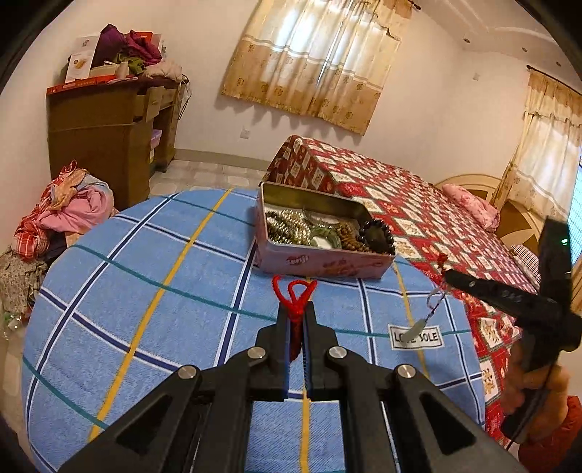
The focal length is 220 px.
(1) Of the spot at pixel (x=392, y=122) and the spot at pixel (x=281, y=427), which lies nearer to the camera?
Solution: The nearer to the camera, of the spot at pixel (x=392, y=122) and the spot at pixel (x=281, y=427), is the spot at pixel (x=281, y=427).
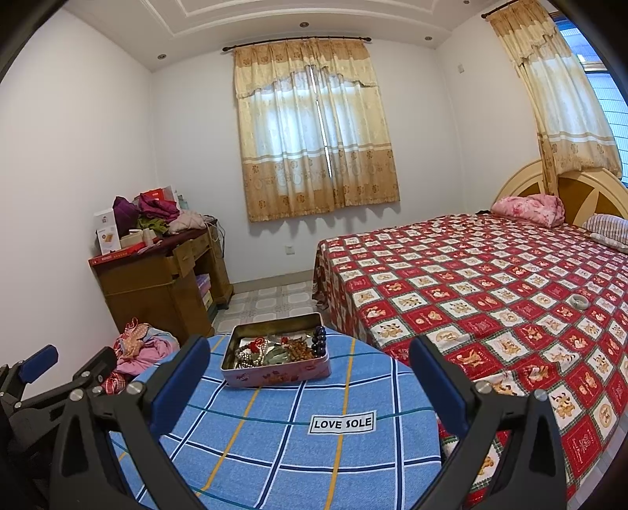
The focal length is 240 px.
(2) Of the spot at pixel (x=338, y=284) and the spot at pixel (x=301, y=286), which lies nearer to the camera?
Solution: The nearer to the camera, of the spot at pixel (x=338, y=284) and the spot at pixel (x=301, y=286), is the spot at pixel (x=338, y=284).
